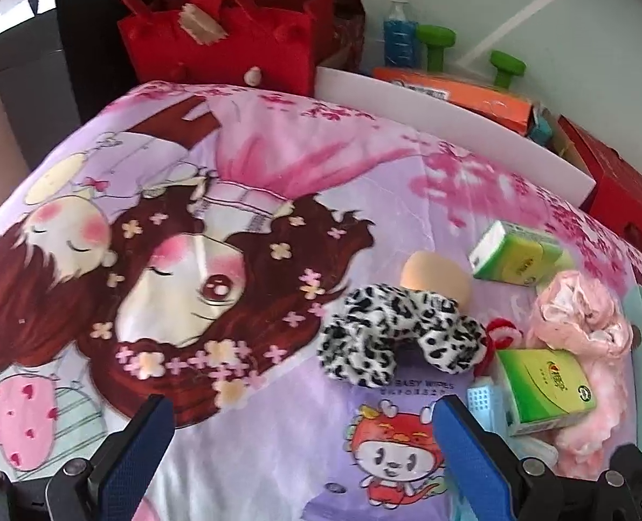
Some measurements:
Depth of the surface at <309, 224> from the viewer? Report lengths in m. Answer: 0.234 m.
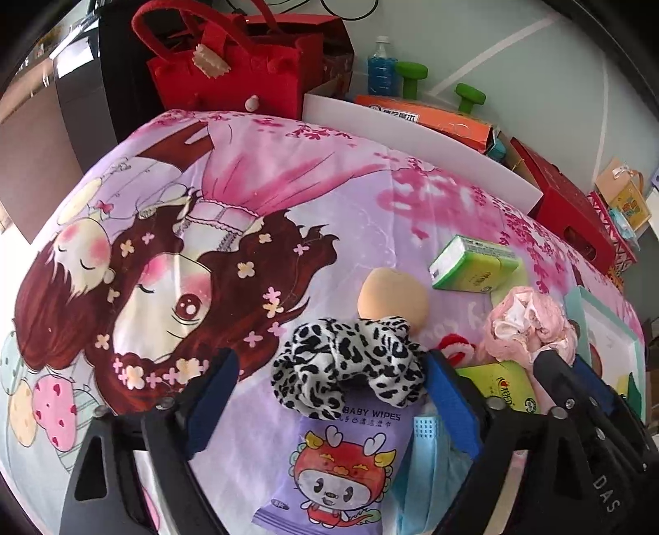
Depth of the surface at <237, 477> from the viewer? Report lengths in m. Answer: 0.101 m.
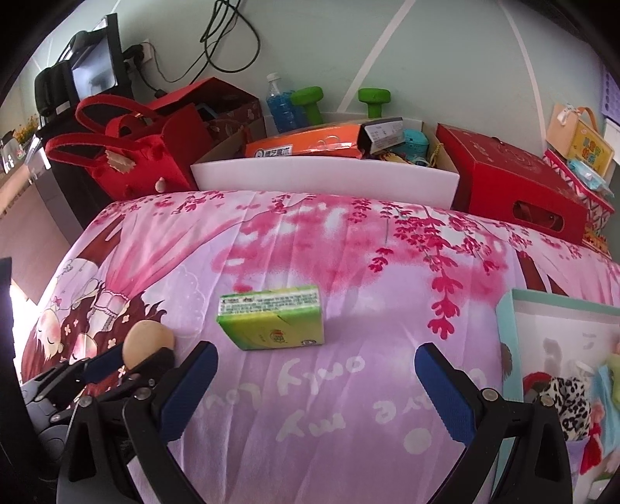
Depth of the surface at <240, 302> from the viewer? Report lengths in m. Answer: 0.141 m.
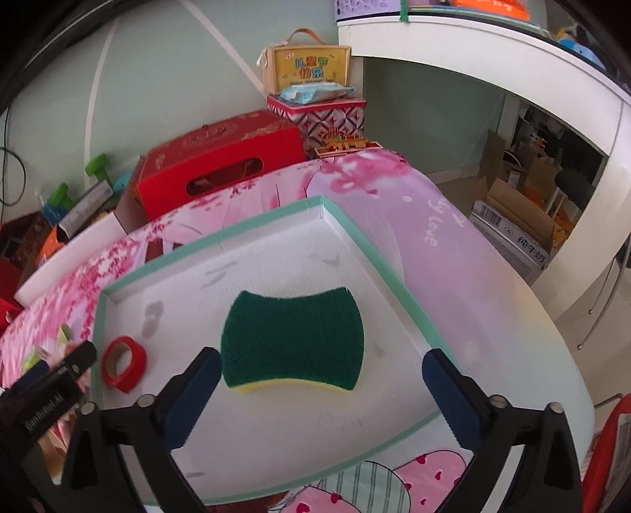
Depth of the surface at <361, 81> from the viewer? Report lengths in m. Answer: 0.497 m.
